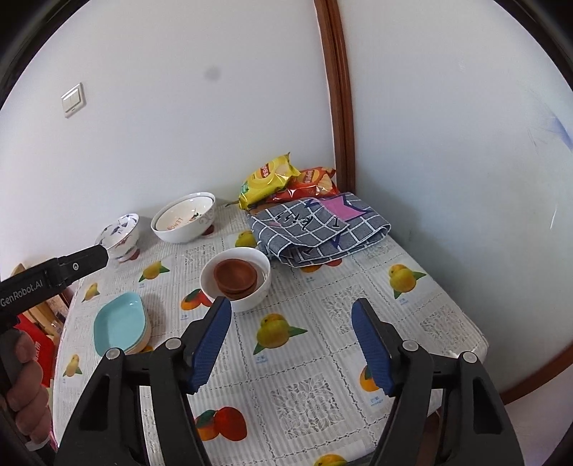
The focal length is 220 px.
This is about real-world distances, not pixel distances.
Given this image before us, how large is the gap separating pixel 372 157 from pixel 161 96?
643 mm

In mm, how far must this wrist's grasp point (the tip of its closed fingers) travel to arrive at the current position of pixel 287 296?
250

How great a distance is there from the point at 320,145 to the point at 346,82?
0.236 metres

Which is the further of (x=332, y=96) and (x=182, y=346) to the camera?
(x=332, y=96)

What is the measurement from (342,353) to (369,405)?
8.8 cm

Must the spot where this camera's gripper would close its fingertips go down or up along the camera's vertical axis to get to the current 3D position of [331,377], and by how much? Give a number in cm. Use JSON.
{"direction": "down", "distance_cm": 14.3}

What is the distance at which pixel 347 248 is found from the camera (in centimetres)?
41.8

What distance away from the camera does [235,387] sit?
0.256m

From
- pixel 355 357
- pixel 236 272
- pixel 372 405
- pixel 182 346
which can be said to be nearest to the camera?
pixel 182 346

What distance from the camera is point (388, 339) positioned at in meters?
0.077

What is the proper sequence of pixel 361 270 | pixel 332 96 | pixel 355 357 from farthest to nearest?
pixel 332 96 > pixel 361 270 > pixel 355 357

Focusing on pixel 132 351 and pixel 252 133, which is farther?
pixel 252 133

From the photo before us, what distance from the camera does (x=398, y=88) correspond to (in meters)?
0.376

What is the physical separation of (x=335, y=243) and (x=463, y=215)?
0.287 metres

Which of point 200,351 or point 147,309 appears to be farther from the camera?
point 147,309

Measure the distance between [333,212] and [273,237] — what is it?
0.530ft

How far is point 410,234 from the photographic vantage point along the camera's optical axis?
0.546 meters

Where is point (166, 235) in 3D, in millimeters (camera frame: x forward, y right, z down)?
(473, -301, -22)

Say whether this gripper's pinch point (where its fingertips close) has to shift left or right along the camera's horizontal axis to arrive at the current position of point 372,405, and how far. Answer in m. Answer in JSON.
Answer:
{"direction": "right", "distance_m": 0.104}

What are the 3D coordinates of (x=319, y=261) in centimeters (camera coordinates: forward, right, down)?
(41.3, 5.4, 3.2)

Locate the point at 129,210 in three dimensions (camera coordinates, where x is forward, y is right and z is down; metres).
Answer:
(0.572, -0.523, -0.111)

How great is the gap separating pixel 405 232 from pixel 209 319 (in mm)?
600

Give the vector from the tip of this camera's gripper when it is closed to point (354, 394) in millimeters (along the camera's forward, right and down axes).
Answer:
(102, 81, 158)

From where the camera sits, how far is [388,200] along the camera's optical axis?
0.596 m

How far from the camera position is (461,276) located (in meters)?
0.395

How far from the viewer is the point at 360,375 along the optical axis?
0.250 metres

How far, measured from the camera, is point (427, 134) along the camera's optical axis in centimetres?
36.9
